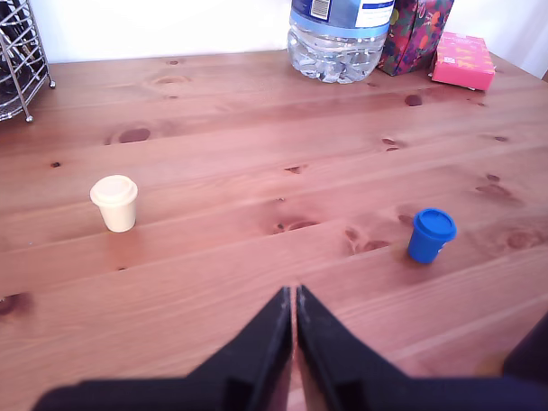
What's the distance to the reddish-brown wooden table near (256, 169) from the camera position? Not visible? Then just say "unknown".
That's 45.6 cm.
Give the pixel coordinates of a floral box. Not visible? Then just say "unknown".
(416, 26)
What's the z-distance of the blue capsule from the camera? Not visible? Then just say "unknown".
Close to 34.6 cm.
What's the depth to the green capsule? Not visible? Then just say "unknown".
unknown
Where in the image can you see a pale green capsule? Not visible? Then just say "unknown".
unknown
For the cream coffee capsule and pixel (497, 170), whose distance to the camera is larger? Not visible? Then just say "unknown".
It's pixel (497, 170).
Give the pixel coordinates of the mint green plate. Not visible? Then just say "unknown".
unknown
